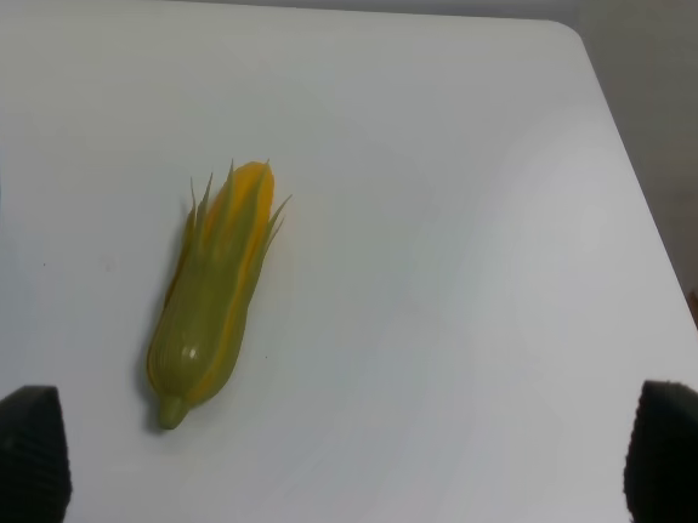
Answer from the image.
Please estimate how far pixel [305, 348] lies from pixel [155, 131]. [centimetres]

23.0 centimetres

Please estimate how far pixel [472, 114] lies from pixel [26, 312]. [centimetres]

38.2 centimetres

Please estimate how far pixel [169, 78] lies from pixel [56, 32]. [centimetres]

11.6 centimetres

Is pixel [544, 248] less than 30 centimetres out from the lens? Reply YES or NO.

NO

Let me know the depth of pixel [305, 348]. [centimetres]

46.0 centimetres

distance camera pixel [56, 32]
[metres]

0.643 metres

